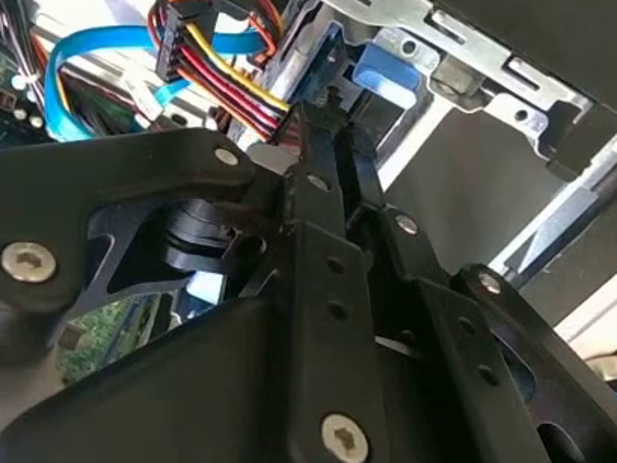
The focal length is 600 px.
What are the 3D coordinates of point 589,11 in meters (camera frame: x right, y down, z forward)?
(0.060, -0.047, 0.126)

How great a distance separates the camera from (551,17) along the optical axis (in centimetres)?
12.6

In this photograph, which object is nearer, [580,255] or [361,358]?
[361,358]

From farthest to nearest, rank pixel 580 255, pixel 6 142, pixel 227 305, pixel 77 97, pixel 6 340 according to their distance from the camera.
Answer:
pixel 6 142 > pixel 77 97 > pixel 580 255 > pixel 227 305 > pixel 6 340

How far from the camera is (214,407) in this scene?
0.07 meters

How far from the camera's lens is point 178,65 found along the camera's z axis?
0.507 ft

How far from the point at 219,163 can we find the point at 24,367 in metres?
0.05

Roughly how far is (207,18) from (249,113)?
0.03 m

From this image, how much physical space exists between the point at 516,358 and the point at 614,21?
2.95 inches

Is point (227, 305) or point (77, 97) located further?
point (77, 97)

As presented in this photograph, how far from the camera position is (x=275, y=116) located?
158 millimetres

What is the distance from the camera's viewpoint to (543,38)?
0.13m

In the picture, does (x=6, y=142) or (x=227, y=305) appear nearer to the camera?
(x=227, y=305)

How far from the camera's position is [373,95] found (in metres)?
0.16

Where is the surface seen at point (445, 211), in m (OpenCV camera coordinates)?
(0.058, -0.009, 0.254)

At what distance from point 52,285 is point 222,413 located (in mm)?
26

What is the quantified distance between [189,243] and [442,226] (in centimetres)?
16.1

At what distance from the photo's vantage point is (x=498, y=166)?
21.9 cm

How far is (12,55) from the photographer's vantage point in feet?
0.78

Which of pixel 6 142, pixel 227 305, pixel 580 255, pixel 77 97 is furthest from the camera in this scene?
pixel 6 142

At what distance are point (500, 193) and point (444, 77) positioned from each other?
6.2 centimetres

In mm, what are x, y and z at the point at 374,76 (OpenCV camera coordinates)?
(16, -39, 147)

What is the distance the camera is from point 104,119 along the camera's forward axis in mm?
268
